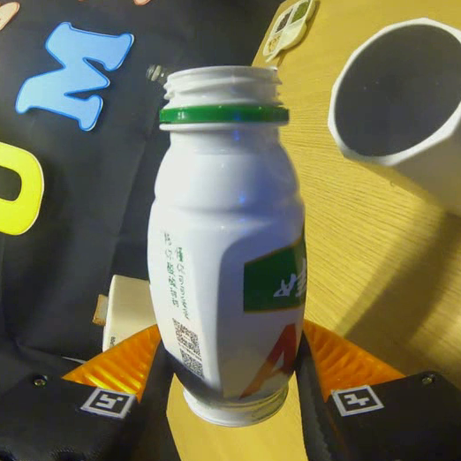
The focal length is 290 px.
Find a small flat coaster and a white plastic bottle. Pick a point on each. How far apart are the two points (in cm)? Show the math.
Small flat coaster: at (290, 26), depth ≈ 50.7 cm
White plastic bottle: at (227, 251), depth ≈ 7.4 cm
Difference in the image plane ≈ 47.3 cm
Depth difference = 50.7 − 7.4 = 43.3 cm
Distance = √(difference in the image plane² + depth difference²) = √(47.3² + 43.3²) = 64.1 cm
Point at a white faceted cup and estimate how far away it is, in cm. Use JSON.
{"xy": [424, 122], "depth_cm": 14.7}
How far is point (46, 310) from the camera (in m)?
0.709
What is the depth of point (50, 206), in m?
0.696
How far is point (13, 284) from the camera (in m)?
0.661
